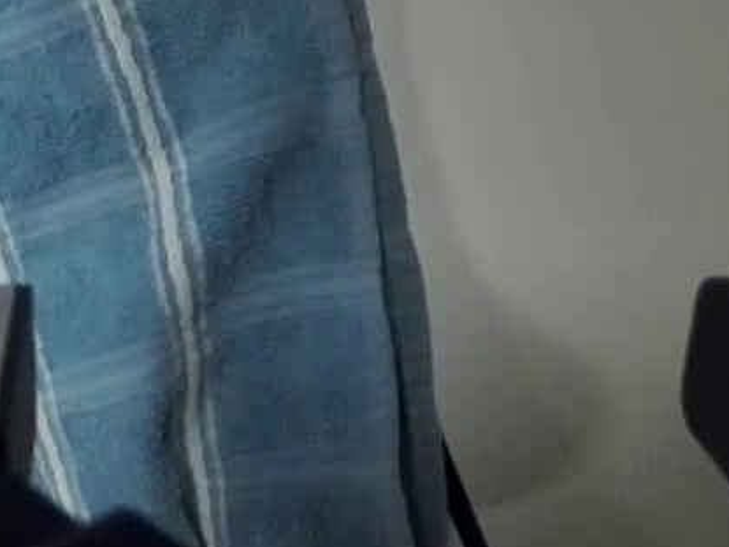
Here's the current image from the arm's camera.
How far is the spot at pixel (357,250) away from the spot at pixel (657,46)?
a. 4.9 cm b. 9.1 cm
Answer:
b. 9.1 cm
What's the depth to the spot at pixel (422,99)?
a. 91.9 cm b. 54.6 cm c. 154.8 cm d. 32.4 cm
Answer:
d. 32.4 cm
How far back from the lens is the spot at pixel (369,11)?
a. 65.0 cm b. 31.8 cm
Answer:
b. 31.8 cm
